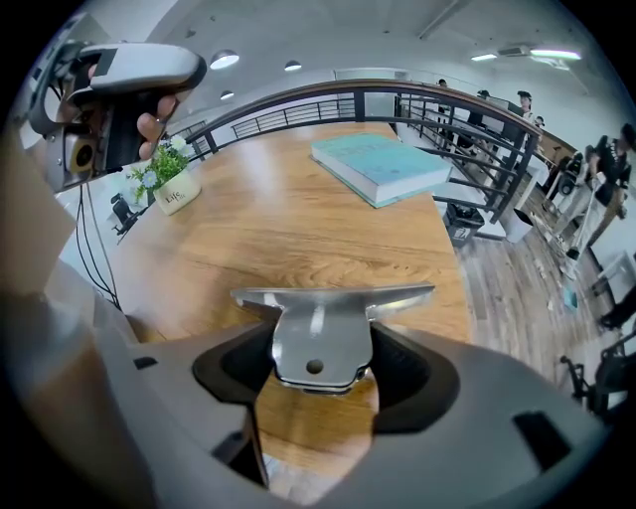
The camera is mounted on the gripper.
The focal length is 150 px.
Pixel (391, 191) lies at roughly 17 cm from the camera.
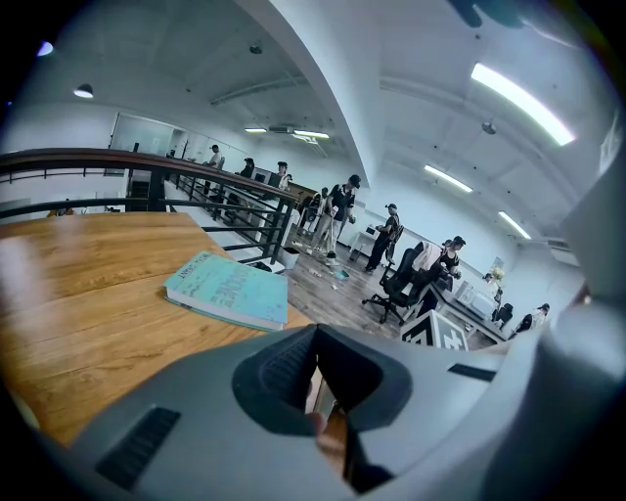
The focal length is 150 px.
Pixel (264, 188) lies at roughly 116 cm from the camera.
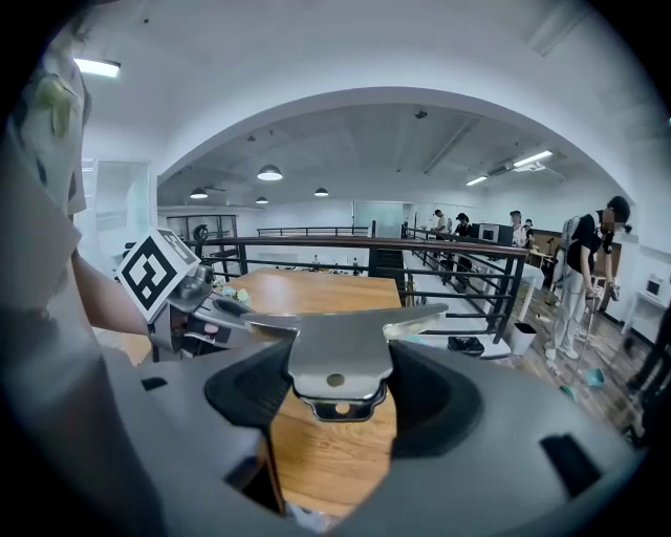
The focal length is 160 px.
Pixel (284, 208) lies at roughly 631 cm from the camera.
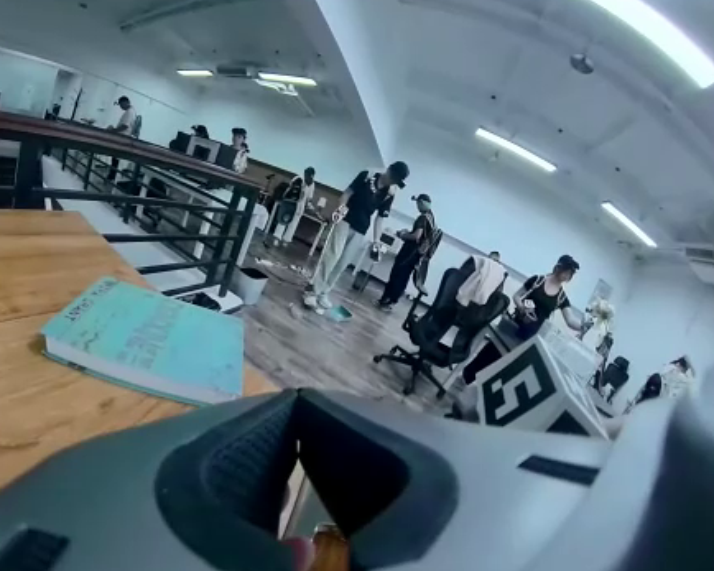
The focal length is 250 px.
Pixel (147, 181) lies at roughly 183 cm from the camera.
